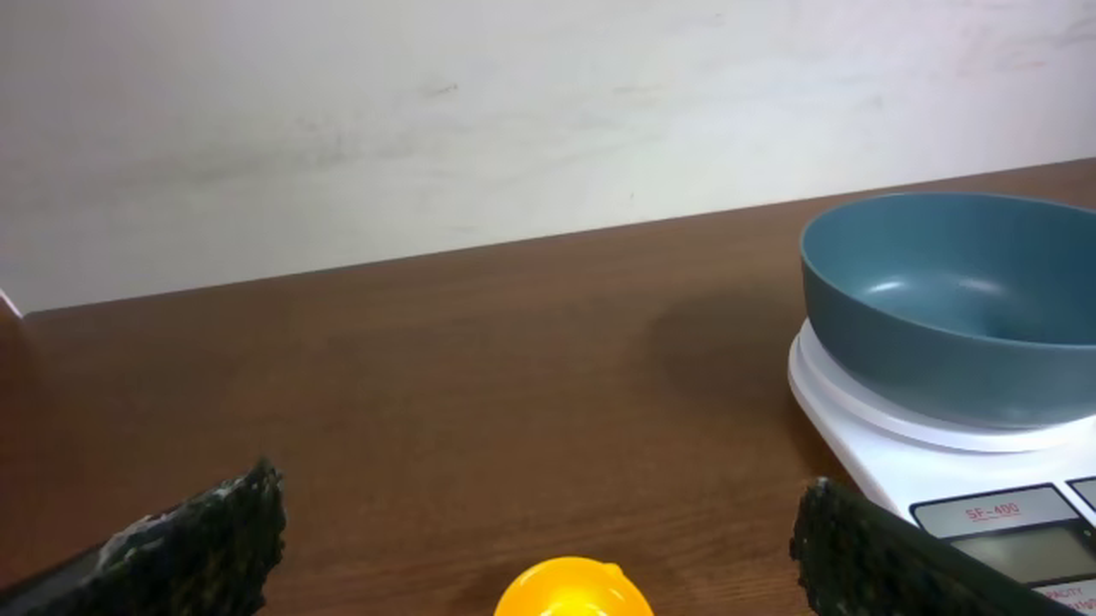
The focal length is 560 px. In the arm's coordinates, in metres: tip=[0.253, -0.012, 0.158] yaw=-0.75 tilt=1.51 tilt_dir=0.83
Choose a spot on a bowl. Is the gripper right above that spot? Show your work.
Bowl: at (949, 274)
Spot straight below the gripper: below the image
Offset right in the image ≈ 0.242 m
Offset up in the image ≈ 0.248 m
Image right, in the arm's axes = (cos(yaw), sin(yaw)) = (cos(-0.75), sin(-0.75)) = (0.732, -0.682)
Image up, in the arm's axes = (-sin(yaw), cos(yaw)) = (0.682, 0.732)
Move = offset right * image right + offset up * image up = 0.242 * (0.732, -0.682) + 0.248 * (0.682, 0.732) = (0.346, 0.016) m
New position = tip + move = (0.253, -0.012) + (0.346, 0.016) = (0.599, 0.004) m
Distance to move = sqrt(0.346^2 + 0.016^2) = 0.346 m
Lined up (within 0.02 m)? 0.346 >= 0.02, so no
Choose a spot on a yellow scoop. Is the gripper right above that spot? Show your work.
Yellow scoop: at (572, 587)
Spot straight below the gripper: below the image
Offset right in the image ≈ -0.009 m
Offset up in the image ≈ 0.077 m
Image right, in the arm's axes = (cos(yaw), sin(yaw)) = (cos(-0.75), sin(-0.75)) = (0.732, -0.682)
Image up, in the arm's axes = (-sin(yaw), cos(yaw)) = (0.682, 0.732)
Move = offset right * image right + offset up * image up = -0.009 * (0.732, -0.682) + 0.077 * (0.682, 0.732) = (0.046, 0.063) m
New position = tip + move = (0.253, -0.012) + (0.046, 0.063) = (0.299, 0.051) m
Distance to move = sqrt(0.046^2 + 0.063^2) = 0.078 m
Lined up (within 0.02 m)? 0.078 >= 0.02, so no
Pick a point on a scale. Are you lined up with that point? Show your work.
Scale: at (990, 486)
Spot straight below the gripper: below the image
Offset right in the image ≈ 0.187 m
Offset up in the image ≈ 0.114 m
Image right, in the arm's axes = (cos(yaw), sin(yaw)) = (cos(-0.75), sin(-0.75)) = (0.732, -0.682)
Image up, in the arm's axes = (-sin(yaw), cos(yaw)) = (0.682, 0.732)
Move = offset right * image right + offset up * image up = 0.187 * (0.732, -0.682) + 0.114 * (0.682, 0.732) = (0.215, -0.044) m
New position = tip + move = (0.253, -0.012) + (0.215, -0.044) = (0.468, -0.056) m
Distance to move = sqrt(0.215^2 + (-0.044)^2) = 0.219 m
Lined up (within 0.02 m)? 0.219 >= 0.02, so no
